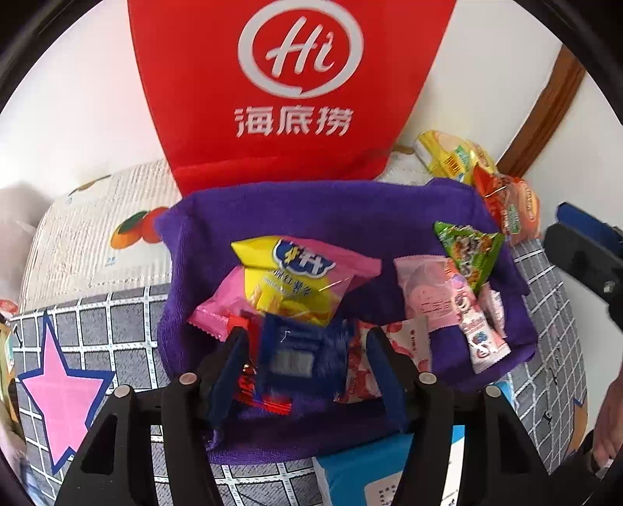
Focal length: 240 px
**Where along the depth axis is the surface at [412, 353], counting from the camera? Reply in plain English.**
From the viewpoint of this photo, the surface at [412, 353] is 164 mm away.

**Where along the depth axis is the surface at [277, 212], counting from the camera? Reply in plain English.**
From the viewpoint of this photo, the surface at [277, 212] is 203 mm away.

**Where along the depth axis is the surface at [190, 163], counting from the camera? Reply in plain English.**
From the viewpoint of this photo, the surface at [190, 163] is 181 mm away.

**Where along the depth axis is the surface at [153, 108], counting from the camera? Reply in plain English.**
From the viewpoint of this photo, the surface at [153, 108] is 118 mm away.

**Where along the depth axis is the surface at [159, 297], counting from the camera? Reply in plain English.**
From the viewpoint of this photo, the surface at [159, 297] is 175 mm away.

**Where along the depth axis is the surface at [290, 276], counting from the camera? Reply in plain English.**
From the viewpoint of this photo, the surface at [290, 276] is 123 mm away.

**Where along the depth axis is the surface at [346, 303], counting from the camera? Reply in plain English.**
From the lens, the surface at [346, 303] is about 192 mm away.

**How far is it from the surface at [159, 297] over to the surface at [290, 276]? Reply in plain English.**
distance from the surface at [159, 297] to the surface at [290, 276] is roughly 129 mm

